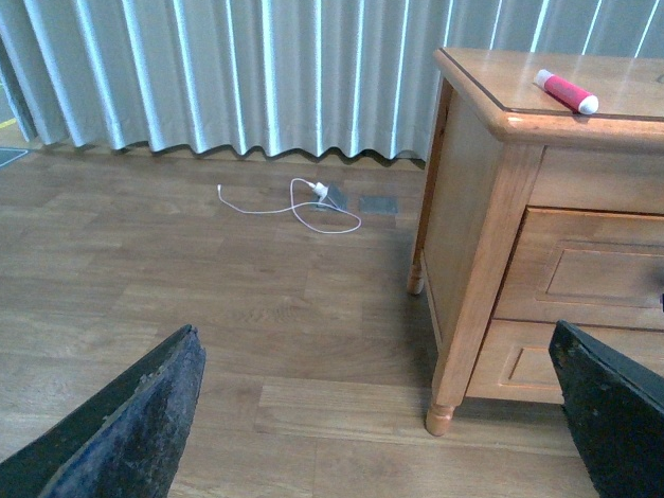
Q1. Nearer to camera: the point at (203, 280), or the point at (279, 162)?
1. the point at (279, 162) 2. the point at (203, 280)
A1. 2

Q2. Tell me the depth offset from the point at (660, 357) to the point at (226, 350).
1. 18.0 centimeters 2. 48.6 centimeters 3. 29.6 centimeters 4. 11.0 centimeters
A2. 3

Q3. How far from the camera would you say the point at (587, 324) is?
1. 49.7 centimeters 2. 34.5 centimeters 3. 16.6 centimeters 4. 23.9 centimeters
A3. 1

Q4. i need the depth for the point at (648, 274)
1. 11.4 centimeters 2. 22.8 centimeters 3. 45.4 centimeters 4. 90.5 centimeters
A4. 3

Q5. Estimate how far from the lens the point at (591, 155) is.
1. 19.8 centimeters 2. 38.7 centimeters
A5. 2

Q6. How far would I have to move to get from the point at (660, 357) to the point at (587, 324) in a straight line?
1. 5.6 centimeters 2. 2.8 centimeters 3. 11.5 centimeters
A6. 3

